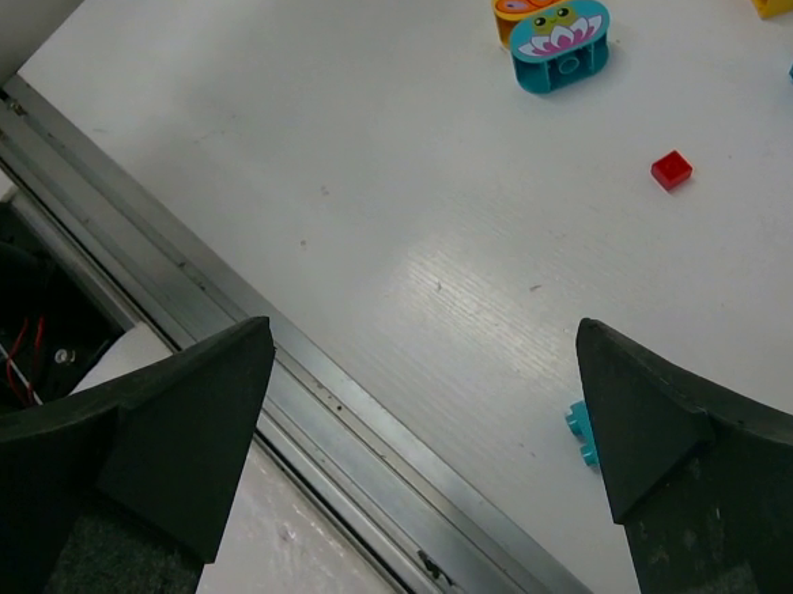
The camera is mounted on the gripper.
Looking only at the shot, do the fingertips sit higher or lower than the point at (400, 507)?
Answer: Higher.
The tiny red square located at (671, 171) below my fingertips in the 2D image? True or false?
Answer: False.
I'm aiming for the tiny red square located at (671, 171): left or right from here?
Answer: Right.
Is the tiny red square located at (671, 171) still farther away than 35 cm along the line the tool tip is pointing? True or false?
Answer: False.
